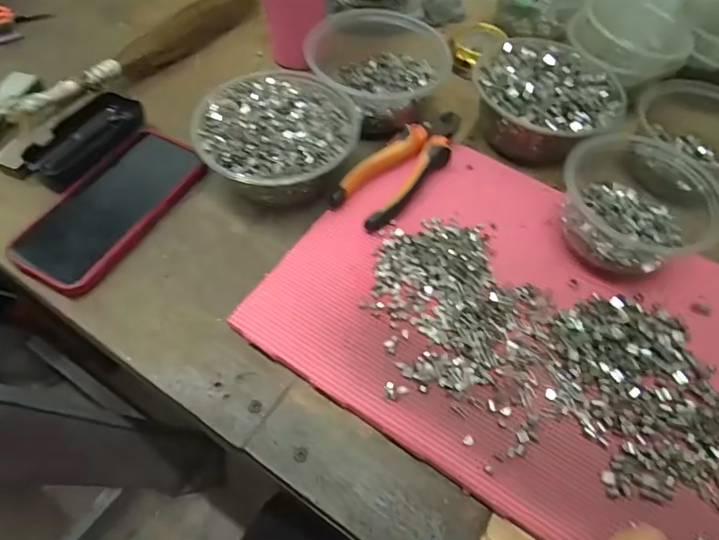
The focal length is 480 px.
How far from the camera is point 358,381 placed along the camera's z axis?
0.331 meters

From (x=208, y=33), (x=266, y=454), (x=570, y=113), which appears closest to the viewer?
(x=266, y=454)

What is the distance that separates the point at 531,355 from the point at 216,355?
0.229 m

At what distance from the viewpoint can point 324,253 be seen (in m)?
0.384

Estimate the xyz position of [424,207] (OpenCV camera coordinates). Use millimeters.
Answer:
(56, -54, 415)

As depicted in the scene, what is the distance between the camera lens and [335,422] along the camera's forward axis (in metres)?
0.331

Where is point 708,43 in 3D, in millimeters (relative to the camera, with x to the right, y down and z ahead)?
(371, -241, 516)

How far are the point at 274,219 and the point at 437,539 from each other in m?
0.275

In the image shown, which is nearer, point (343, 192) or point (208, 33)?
point (343, 192)

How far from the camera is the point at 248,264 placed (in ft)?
1.303

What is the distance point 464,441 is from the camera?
0.311 meters

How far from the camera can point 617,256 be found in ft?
1.165

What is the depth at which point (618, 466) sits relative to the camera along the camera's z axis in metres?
0.308

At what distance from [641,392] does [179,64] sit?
53.7 cm

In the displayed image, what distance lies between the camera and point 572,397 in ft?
1.081

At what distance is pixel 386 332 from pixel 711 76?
0.436 metres

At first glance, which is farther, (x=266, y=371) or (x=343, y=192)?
(x=343, y=192)

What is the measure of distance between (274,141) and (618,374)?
0.306m

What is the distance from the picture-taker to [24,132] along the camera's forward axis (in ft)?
1.422

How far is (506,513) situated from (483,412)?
6.1 cm

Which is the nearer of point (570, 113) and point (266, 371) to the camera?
point (266, 371)

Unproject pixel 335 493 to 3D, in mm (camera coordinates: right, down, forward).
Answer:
(-16, 143, 308)

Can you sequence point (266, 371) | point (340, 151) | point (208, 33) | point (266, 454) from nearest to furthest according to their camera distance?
point (266, 454)
point (266, 371)
point (340, 151)
point (208, 33)
